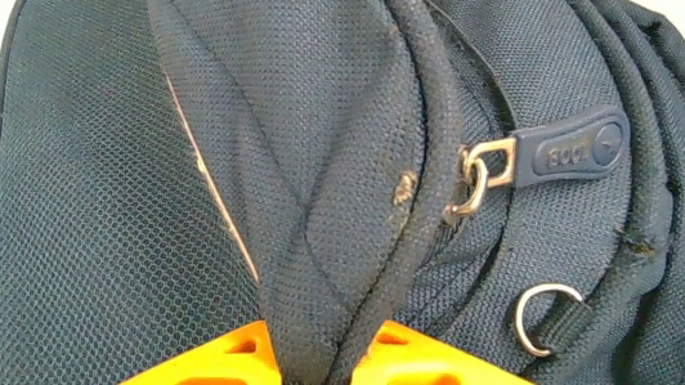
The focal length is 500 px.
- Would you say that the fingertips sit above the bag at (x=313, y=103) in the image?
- no
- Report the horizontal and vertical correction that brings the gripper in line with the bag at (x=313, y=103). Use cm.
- right by 0.0 centimetres and up by 4.4 centimetres
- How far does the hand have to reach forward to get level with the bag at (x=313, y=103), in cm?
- 0.7 centimetres
